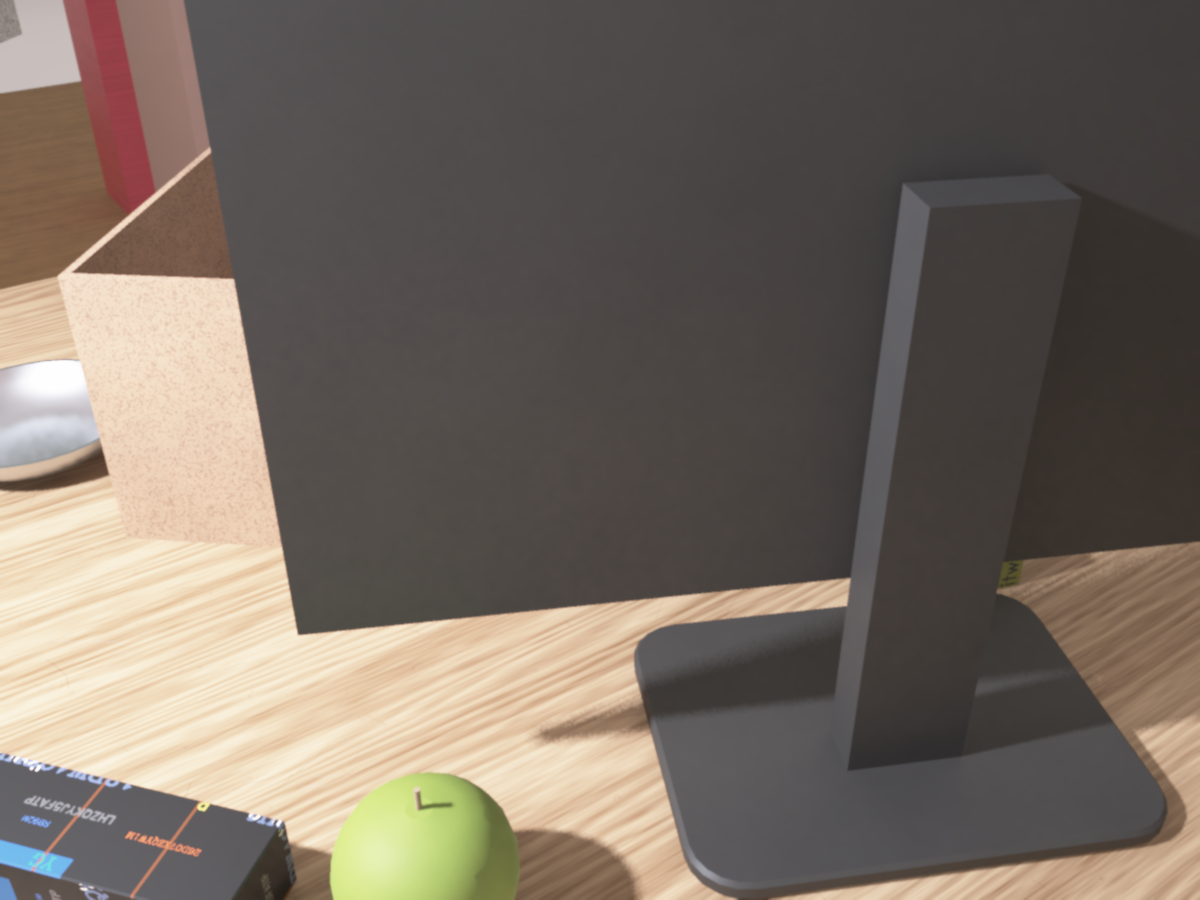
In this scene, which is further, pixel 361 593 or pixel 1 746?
pixel 1 746

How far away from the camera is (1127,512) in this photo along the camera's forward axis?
53.1 centimetres

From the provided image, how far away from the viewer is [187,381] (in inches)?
26.03

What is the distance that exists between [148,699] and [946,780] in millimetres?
390

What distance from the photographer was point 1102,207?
44.9 cm

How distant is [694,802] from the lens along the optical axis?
537 millimetres

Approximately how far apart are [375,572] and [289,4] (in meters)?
0.219

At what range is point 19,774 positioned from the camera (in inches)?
20.30

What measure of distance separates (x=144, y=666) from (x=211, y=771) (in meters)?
0.091

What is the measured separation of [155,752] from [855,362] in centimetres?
37.6

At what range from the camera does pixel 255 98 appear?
38.1 cm

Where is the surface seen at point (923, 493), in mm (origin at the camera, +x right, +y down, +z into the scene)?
(127, 17, 474)

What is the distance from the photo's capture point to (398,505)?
470 millimetres

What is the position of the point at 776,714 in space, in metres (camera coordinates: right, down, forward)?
(0.085, 0.128, 0.583)

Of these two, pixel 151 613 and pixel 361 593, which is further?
pixel 151 613

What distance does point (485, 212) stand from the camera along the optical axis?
41.3 cm
